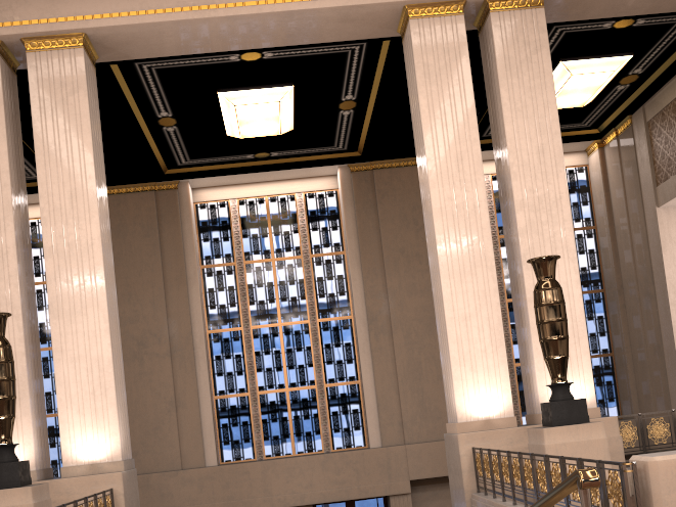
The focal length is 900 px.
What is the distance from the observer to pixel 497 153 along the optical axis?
1200 cm

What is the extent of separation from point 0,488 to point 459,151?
6.63 m

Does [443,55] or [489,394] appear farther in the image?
[443,55]

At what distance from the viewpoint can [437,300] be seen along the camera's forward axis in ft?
37.7

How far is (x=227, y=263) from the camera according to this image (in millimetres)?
18471

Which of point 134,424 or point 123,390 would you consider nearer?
point 123,390

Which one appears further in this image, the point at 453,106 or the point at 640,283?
the point at 640,283

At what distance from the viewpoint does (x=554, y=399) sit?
31.4 ft

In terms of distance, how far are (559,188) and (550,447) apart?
3.62 meters

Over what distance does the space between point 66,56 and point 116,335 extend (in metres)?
3.48

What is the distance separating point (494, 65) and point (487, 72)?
38 centimetres

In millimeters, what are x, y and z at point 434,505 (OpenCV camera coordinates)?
(1904, 4972, 17391)

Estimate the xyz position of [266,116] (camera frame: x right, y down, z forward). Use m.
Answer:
(-1.16, -2.20, 14.94)

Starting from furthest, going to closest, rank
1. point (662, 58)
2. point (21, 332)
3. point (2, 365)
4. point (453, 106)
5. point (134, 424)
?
point (134, 424) → point (662, 58) → point (453, 106) → point (21, 332) → point (2, 365)

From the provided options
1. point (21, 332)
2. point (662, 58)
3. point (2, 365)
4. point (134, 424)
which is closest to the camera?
point (2, 365)

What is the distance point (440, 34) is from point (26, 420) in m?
6.97

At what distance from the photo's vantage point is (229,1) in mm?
11485

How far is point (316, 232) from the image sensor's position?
18.7 metres

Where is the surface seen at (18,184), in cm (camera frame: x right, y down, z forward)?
(-400, -85, 1146)

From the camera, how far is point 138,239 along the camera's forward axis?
701 inches

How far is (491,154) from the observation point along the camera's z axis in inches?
740

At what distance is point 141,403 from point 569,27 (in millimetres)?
10114

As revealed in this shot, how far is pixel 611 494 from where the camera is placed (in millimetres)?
5947
